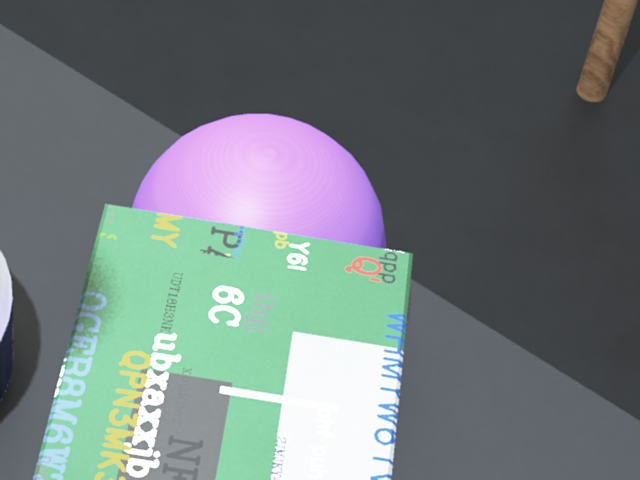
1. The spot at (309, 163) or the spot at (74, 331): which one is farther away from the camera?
The spot at (309, 163).
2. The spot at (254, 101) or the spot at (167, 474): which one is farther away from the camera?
The spot at (254, 101).
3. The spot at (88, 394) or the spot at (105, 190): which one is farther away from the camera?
The spot at (105, 190).
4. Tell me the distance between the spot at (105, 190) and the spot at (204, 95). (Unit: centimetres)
100.9 cm.
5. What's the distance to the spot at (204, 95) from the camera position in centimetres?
155.6 cm.
